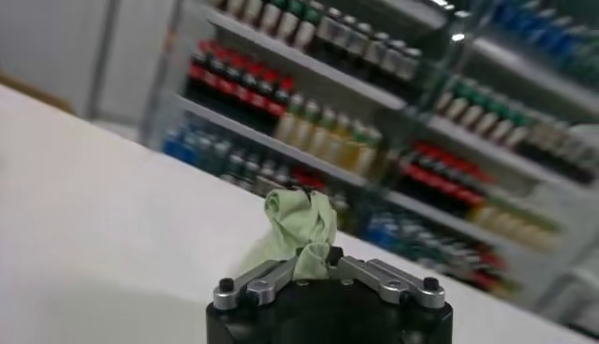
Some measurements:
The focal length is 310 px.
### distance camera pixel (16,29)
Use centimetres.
Approx. 180.4 centimetres.

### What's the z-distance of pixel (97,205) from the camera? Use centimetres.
Approx. 41.0 centimetres.

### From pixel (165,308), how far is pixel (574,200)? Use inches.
Approx. 73.2 inches.

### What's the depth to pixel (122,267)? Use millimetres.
Approx. 343 millimetres.

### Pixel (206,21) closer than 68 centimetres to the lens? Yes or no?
No.

